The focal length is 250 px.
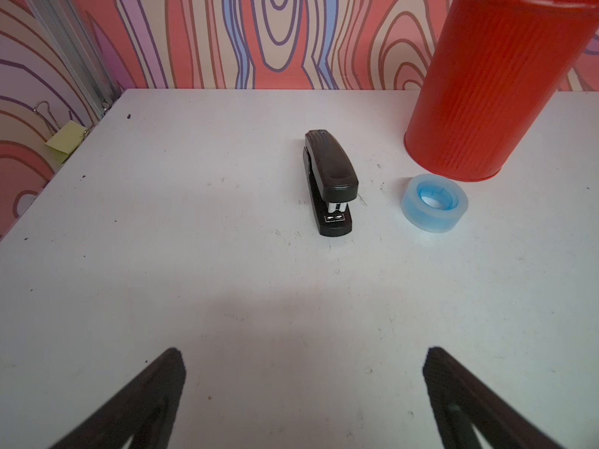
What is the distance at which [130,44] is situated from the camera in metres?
0.34

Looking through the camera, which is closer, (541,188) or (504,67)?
(504,67)

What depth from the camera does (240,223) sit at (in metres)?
0.22

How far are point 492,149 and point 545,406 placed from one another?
188mm

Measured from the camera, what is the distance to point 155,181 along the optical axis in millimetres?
251

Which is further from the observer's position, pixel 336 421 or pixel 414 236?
pixel 414 236

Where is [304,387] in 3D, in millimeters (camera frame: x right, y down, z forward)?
(3, 90, 150)

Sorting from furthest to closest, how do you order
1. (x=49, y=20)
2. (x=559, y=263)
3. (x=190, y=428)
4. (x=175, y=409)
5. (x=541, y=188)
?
(x=49, y=20)
(x=541, y=188)
(x=559, y=263)
(x=190, y=428)
(x=175, y=409)

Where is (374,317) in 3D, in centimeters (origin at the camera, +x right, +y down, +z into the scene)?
(5.2, 6.0, 17.4)

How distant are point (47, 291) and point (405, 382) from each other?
9.85 inches

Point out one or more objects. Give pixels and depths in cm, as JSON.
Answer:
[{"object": "yellow note", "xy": [65, 142], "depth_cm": 30.7}, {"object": "black stapler", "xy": [331, 175], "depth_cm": 19.2}]

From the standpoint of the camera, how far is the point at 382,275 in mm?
193

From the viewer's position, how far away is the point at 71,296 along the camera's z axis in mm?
181

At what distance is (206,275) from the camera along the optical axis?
0.628 feet

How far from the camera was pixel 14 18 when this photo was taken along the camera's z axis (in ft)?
0.88

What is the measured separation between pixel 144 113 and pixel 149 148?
7.9 centimetres

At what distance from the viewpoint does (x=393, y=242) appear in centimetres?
21.1

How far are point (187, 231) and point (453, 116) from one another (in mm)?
252
